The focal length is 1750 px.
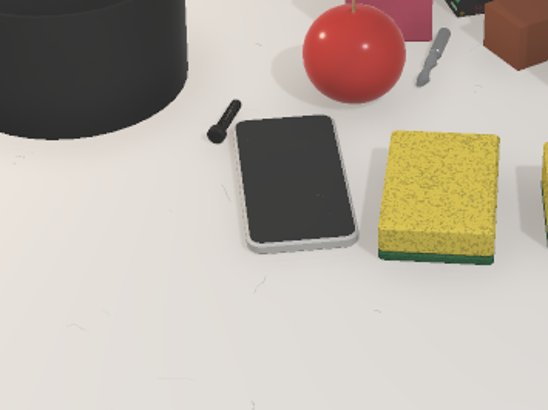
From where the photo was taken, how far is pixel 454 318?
3.321ft

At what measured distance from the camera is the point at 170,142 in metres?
1.173

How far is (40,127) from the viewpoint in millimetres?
1175

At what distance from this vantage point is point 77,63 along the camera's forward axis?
45.12 inches

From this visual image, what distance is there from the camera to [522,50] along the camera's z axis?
48.17 inches

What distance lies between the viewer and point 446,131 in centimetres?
117.2

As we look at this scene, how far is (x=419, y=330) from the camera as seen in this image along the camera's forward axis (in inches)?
39.55

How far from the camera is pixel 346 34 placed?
3.816 feet
